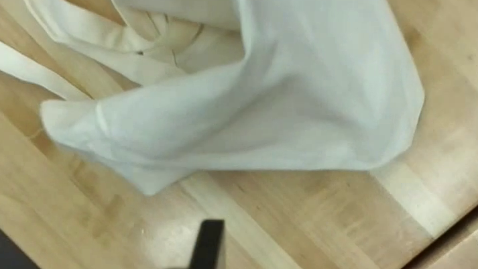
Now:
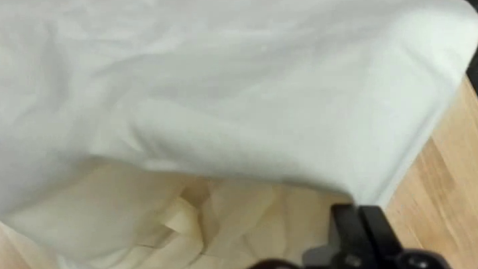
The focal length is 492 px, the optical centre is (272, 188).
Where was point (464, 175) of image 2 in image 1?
out of view
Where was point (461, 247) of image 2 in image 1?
out of view
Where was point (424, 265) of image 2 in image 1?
on the gripper
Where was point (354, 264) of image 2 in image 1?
on the gripper
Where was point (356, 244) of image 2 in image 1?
on the gripper
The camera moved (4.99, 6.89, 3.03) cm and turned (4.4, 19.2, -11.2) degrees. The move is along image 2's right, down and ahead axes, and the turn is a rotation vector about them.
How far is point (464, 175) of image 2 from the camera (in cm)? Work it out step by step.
Same point in image 1: out of view, so can't triangulate
Depth by eye ≈ 39.2 cm
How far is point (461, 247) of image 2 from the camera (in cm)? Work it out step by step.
Same point in image 1: out of view, so can't triangulate
Depth by eye ≈ 39.6 cm
